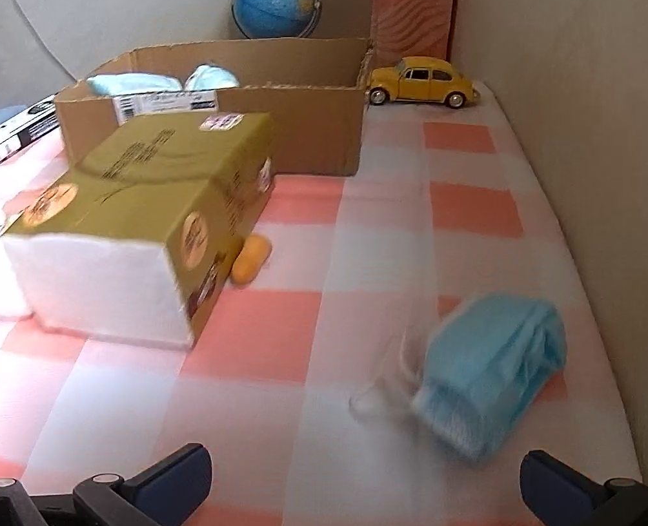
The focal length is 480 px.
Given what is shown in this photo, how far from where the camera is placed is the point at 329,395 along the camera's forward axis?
18.5 centimetres

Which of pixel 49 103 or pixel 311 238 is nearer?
pixel 311 238

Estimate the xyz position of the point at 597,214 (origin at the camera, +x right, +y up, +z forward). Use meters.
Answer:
(0.150, 0.032, 0.236)

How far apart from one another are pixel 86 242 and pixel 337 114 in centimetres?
17.6

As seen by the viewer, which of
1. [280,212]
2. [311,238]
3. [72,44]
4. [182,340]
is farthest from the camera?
[72,44]

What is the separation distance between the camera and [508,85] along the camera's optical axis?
1.439 ft

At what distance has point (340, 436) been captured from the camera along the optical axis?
170 millimetres

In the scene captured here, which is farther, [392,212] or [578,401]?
[392,212]

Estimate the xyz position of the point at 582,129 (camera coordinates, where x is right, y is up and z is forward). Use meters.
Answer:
(0.156, 0.089, 0.260)

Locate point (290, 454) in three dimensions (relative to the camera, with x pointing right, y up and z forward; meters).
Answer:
(-0.013, -0.069, 0.164)

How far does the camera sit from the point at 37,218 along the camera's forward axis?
0.19m

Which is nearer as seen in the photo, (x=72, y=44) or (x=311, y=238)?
(x=311, y=238)

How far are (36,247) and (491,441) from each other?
19.8 centimetres

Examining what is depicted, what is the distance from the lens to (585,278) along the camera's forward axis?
242 mm

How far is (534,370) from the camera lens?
0.16 m

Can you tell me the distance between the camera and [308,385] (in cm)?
19.0

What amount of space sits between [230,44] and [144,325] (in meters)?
0.30

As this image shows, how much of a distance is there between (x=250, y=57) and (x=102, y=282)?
289mm

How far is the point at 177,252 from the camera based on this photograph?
0.18 metres

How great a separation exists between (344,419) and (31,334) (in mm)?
171

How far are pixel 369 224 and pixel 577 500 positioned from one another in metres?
0.21

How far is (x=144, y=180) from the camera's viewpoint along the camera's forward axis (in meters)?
0.21

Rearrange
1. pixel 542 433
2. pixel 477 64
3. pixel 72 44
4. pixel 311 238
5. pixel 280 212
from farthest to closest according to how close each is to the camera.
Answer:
pixel 72 44 > pixel 477 64 > pixel 280 212 > pixel 311 238 > pixel 542 433
